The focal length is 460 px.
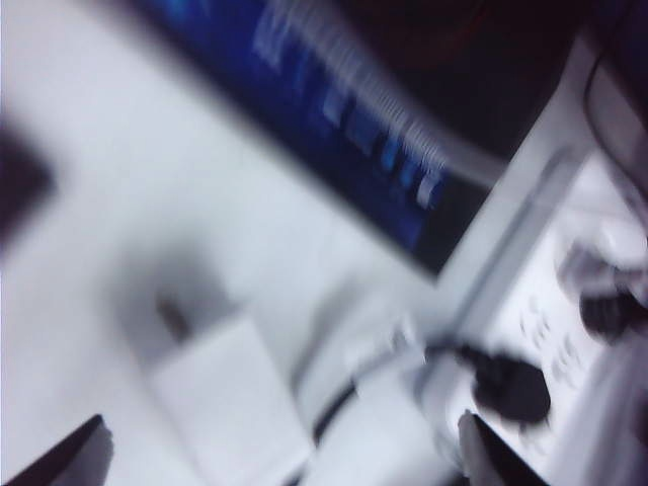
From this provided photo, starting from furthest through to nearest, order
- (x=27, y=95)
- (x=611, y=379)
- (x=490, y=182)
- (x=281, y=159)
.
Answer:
(x=611, y=379)
(x=490, y=182)
(x=281, y=159)
(x=27, y=95)

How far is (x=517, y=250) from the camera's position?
26.1 centimetres

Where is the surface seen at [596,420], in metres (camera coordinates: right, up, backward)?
(0.194, -0.130, -0.335)

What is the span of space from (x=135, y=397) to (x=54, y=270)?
0.185ft

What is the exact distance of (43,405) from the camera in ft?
0.530

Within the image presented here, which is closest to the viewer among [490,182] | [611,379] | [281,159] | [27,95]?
[27,95]

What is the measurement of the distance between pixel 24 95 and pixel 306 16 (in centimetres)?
10.3

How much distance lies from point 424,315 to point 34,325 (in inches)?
6.87

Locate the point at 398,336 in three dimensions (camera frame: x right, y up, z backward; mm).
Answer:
(35, -49, -238)

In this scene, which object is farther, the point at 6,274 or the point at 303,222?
the point at 303,222

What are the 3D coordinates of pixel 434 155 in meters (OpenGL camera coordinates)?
(0.051, 0.042, -0.225)

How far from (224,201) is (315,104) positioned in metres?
0.055

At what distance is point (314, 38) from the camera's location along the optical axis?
0.185 meters

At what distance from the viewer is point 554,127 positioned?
282 mm

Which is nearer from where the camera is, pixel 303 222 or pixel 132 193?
pixel 132 193

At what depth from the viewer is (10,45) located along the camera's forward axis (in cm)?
14.3

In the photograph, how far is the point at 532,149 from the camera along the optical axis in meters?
0.272

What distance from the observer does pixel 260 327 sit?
7.86 inches

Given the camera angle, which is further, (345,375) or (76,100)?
(345,375)

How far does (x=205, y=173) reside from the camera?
180 millimetres

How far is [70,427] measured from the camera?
16.7 cm

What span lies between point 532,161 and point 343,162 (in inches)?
5.28

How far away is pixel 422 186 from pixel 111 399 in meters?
0.161
